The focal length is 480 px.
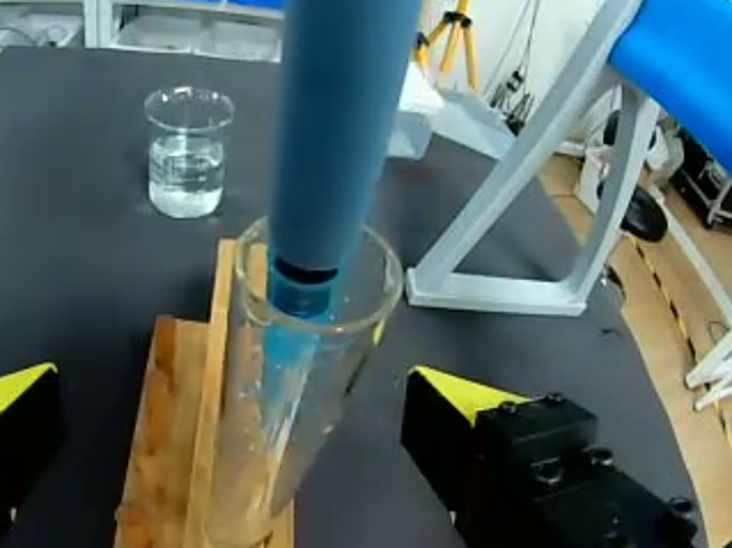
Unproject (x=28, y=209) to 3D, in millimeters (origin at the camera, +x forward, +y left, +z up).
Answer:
(303, 255, 44)

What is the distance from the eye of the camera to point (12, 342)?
0.230m

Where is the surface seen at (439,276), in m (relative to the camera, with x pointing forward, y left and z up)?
(0.340, -0.052, -0.002)

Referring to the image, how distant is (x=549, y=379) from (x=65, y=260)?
354 mm

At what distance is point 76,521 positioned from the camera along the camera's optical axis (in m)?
0.183

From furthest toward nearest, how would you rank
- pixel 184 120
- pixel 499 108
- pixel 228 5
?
pixel 499 108, pixel 228 5, pixel 184 120

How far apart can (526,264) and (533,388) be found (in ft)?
0.441

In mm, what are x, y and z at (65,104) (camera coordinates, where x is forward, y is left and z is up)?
(412, 309, 175)

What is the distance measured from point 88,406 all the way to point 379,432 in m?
0.164

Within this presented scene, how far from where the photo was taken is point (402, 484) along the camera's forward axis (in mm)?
253

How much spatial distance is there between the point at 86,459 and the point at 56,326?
91mm

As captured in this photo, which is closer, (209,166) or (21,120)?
(209,166)

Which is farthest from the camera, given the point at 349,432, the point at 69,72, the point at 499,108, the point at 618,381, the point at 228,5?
the point at 499,108

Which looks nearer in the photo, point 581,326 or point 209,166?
point 209,166

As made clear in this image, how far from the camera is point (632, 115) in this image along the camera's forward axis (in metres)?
0.267

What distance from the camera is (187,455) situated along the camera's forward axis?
0.708 ft

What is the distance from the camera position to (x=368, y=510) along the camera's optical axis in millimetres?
238

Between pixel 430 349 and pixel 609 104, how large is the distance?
9.115 feet

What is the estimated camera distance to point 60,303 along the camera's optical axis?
0.858 ft

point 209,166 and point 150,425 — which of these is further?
point 209,166

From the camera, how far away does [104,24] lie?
55.46 inches

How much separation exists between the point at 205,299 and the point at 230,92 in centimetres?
30.3

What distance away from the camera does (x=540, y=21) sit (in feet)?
7.317
